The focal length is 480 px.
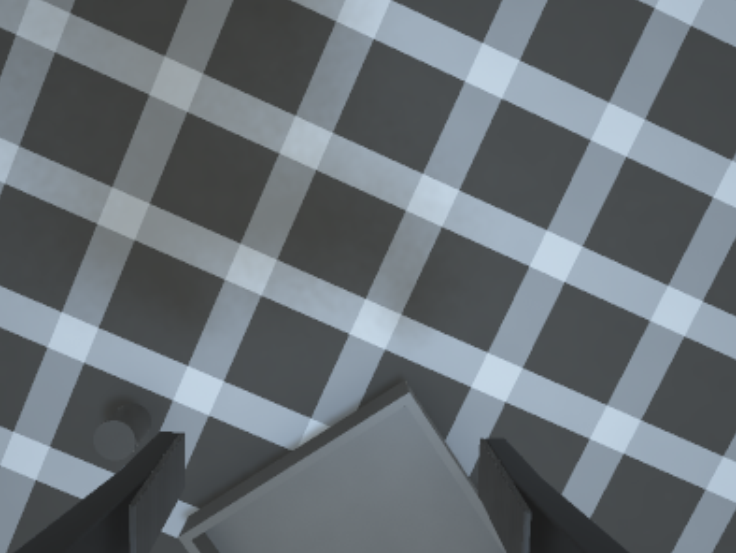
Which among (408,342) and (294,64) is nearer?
(294,64)

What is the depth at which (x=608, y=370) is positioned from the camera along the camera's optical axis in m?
0.216

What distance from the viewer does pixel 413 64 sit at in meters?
0.191

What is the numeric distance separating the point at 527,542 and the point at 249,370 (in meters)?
0.137

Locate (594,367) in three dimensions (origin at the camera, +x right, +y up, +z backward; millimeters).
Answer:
(98, -39, -215)

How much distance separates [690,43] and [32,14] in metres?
0.266

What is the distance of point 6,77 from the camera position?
0.598 ft

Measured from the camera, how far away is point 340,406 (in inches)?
8.33

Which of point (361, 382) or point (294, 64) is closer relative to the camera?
point (294, 64)

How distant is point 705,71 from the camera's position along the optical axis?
19.8 centimetres

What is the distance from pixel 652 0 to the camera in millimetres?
193

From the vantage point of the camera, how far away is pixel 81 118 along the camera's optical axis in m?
0.187

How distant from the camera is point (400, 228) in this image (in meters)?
0.201

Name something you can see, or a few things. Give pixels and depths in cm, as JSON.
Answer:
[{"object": "tray", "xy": [357, 522], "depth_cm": 21.7}]

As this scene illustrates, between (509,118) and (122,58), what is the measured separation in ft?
0.522

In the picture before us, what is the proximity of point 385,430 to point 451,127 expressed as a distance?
0.130 metres

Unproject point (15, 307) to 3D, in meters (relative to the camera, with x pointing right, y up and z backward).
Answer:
(-0.149, -0.013, -0.197)
